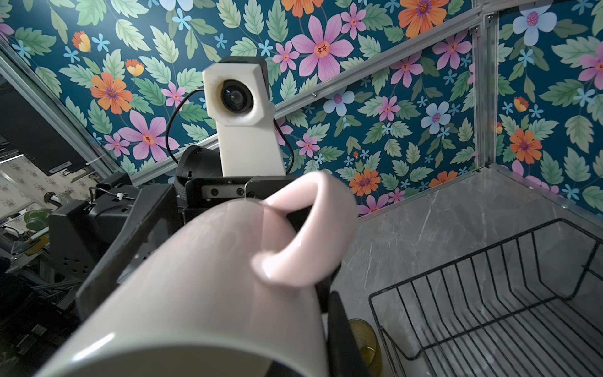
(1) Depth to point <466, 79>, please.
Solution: Its depth is about 56.1 centimeters.
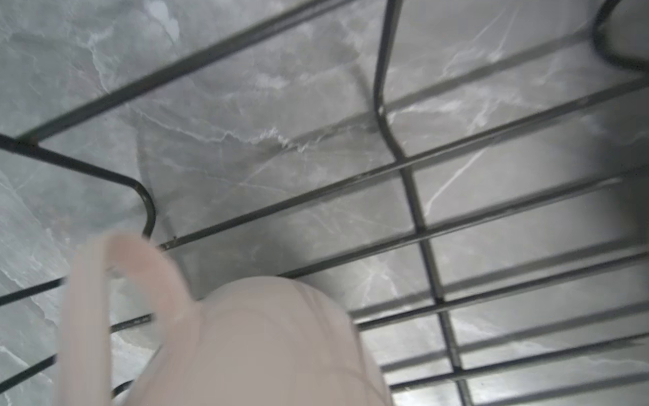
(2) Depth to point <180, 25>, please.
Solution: Its depth is about 14.8 centimeters.
